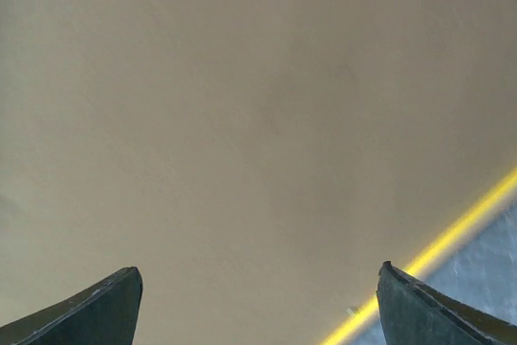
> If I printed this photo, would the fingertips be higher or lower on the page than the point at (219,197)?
In the photo, the fingertips appear lower than the point at (219,197).
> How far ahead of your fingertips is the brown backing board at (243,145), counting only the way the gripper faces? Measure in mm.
Still 88 millimetres.
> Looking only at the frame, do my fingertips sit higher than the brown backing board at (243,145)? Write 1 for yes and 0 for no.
0.
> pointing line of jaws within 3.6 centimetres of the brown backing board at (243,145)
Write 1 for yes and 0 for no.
1
